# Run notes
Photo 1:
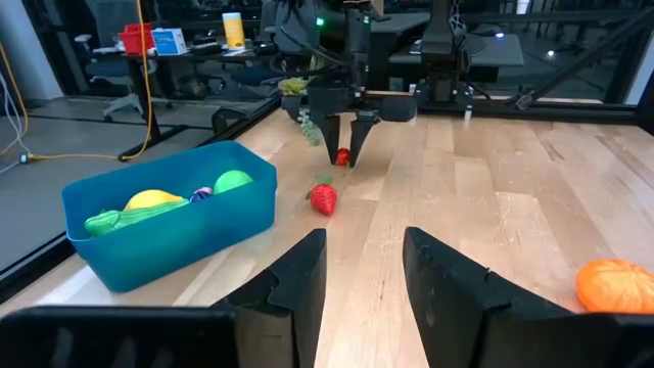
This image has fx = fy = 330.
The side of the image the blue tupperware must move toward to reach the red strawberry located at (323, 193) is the right.
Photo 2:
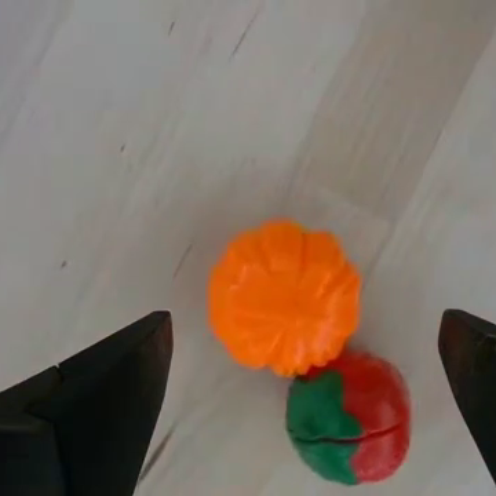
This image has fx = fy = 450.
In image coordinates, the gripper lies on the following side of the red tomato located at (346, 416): left.
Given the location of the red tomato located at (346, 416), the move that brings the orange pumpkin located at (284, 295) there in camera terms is 1.8 centimeters right, 3.6 centimeters down and 0.0 centimeters forward.
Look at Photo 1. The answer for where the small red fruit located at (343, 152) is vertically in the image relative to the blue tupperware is up.
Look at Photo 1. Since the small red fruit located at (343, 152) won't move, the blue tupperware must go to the right in the image to meet it.
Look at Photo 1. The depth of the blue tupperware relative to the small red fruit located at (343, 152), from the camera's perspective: closer.
